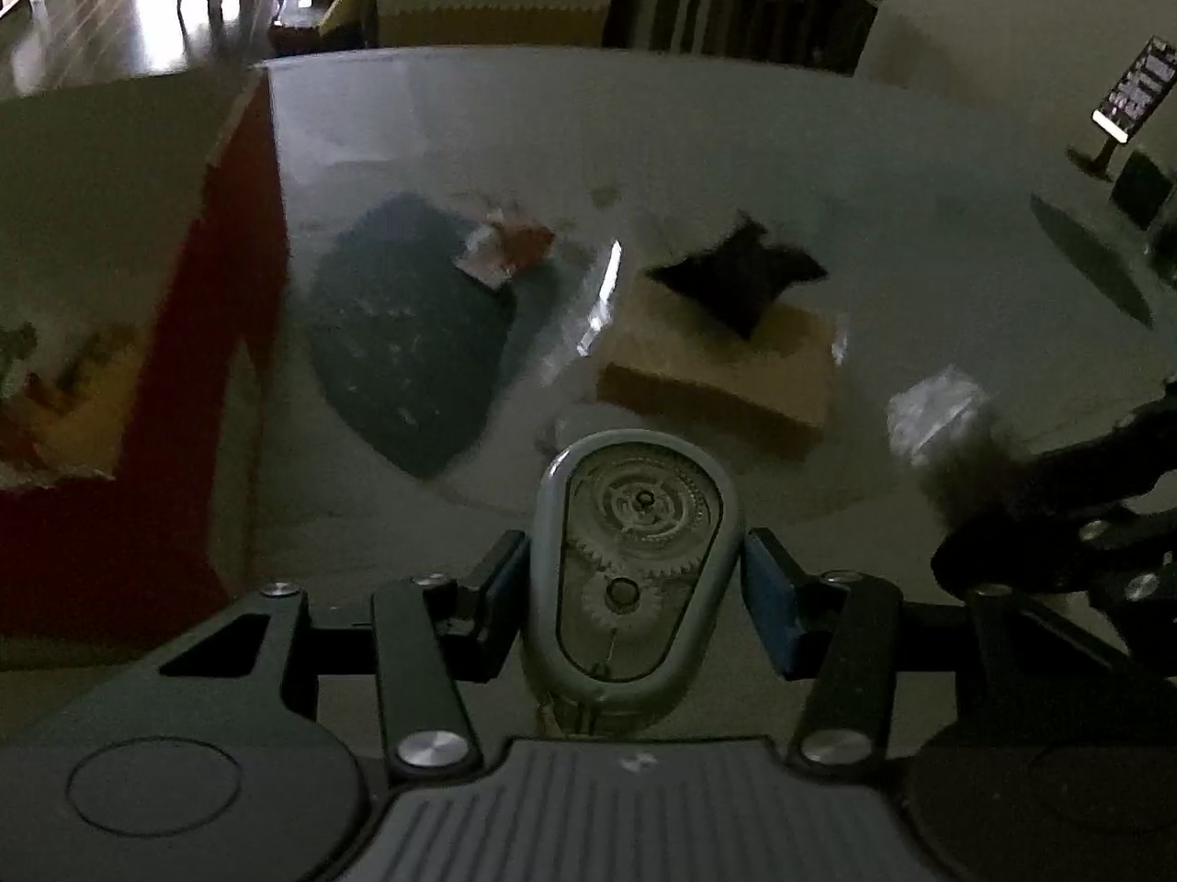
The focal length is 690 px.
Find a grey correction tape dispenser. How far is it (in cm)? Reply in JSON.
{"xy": [635, 560], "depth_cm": 14.4}
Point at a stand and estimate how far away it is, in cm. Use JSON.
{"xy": [1097, 160], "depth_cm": 73.6}
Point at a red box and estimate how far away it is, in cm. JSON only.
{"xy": [93, 322], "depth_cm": 24.9}
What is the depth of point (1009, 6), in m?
0.867
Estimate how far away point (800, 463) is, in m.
0.293
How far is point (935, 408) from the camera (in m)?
0.156
